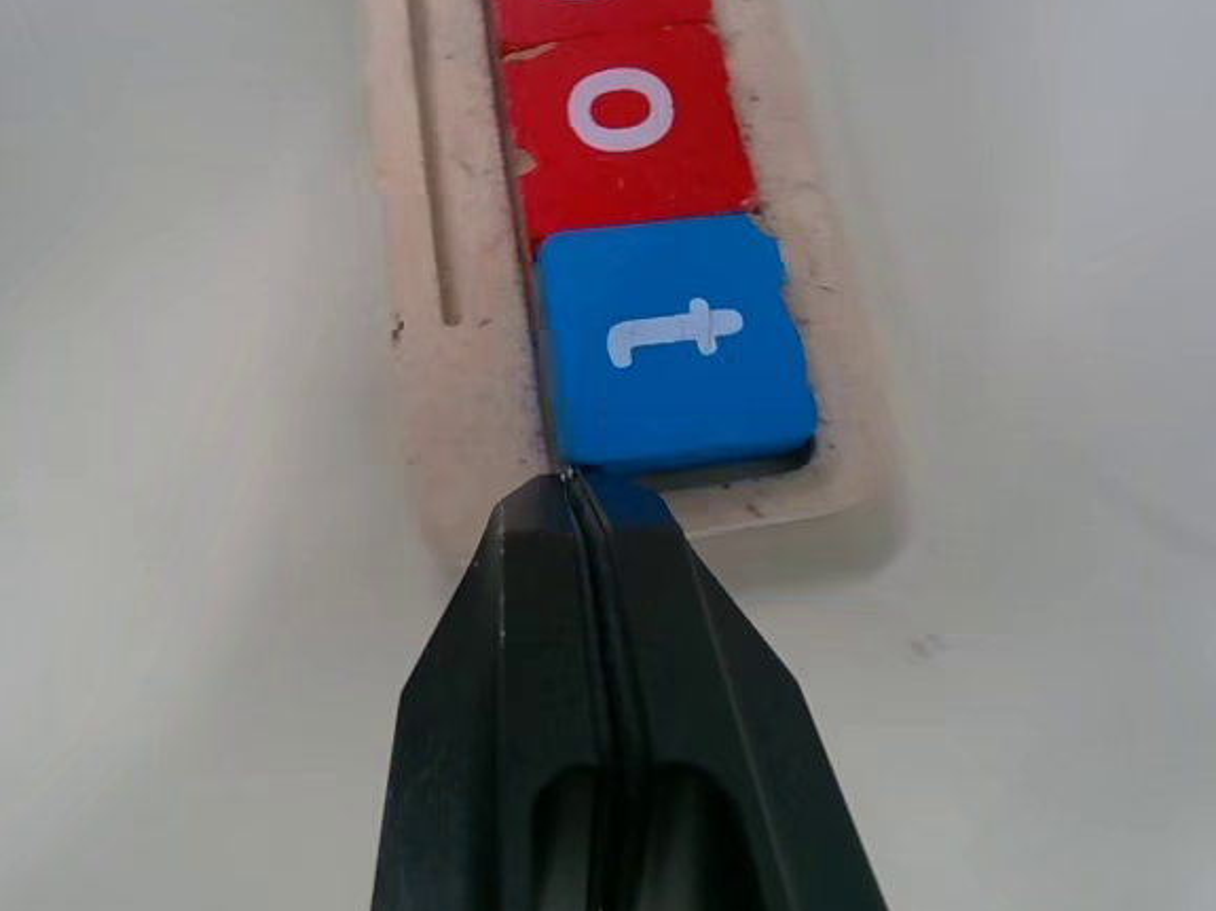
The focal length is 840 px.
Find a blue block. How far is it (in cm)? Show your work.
Pixel: (677, 366)
Endpoints: (549, 359), (795, 329)
Apparent size = sqrt((795 - 549)^2 + (359 - 329)^2) = 248 px
Real size ≈ 3.0 cm
Depth = focal length * real size / apparent size = 840 * 3.0 / 248 = 10.2 cm
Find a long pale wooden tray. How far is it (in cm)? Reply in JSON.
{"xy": [476, 442], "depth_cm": 10.6}
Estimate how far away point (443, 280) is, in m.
0.113
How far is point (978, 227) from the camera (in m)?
0.121
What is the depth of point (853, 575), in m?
0.108
